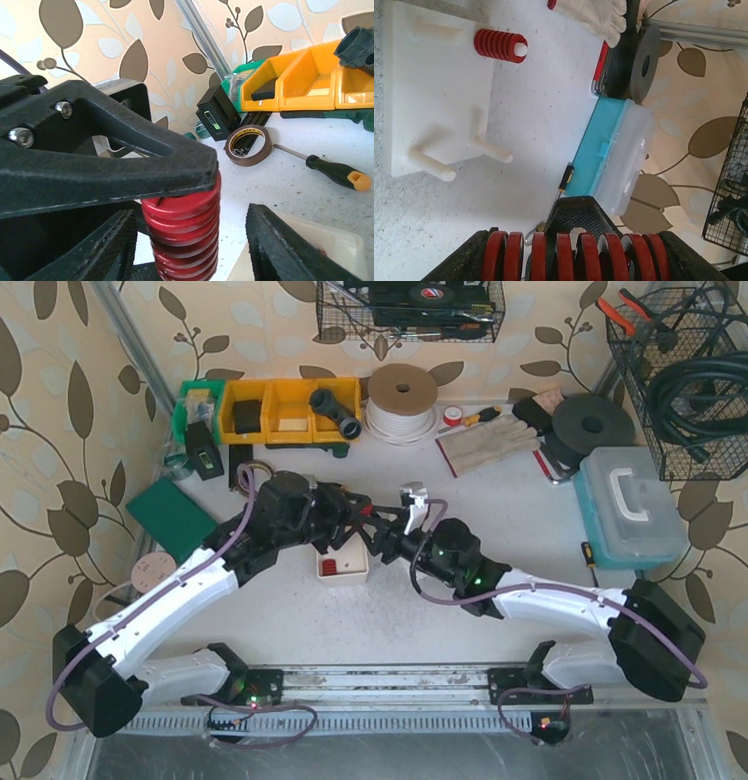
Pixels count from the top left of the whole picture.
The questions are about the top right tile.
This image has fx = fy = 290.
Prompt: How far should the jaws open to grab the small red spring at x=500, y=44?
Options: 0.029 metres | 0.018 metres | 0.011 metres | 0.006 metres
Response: 0.029 metres

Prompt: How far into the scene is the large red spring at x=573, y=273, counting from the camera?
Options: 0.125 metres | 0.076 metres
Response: 0.076 metres

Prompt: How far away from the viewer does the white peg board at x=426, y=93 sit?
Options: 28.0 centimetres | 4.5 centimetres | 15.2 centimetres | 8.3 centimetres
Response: 28.0 centimetres

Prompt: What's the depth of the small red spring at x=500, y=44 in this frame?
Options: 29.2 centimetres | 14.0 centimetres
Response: 29.2 centimetres

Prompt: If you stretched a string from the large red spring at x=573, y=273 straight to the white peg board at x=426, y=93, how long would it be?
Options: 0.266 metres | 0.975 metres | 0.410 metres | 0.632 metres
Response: 0.266 metres

